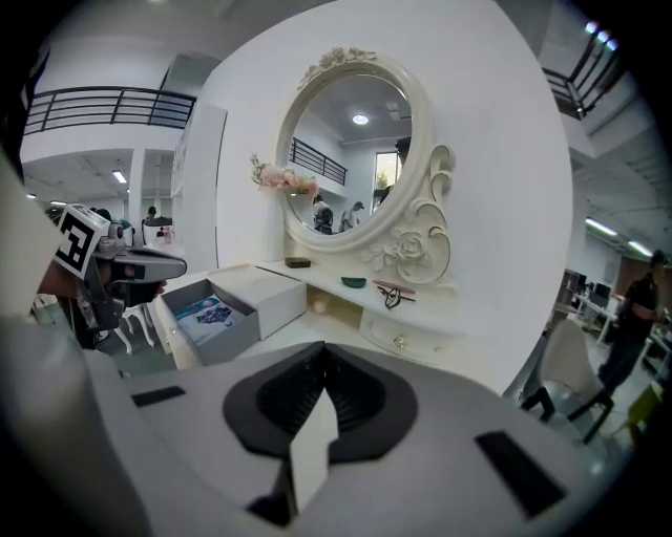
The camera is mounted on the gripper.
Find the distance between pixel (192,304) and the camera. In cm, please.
31.8 centimetres
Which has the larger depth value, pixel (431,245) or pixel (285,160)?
pixel (285,160)
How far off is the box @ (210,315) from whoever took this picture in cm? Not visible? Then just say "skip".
28.2 centimetres
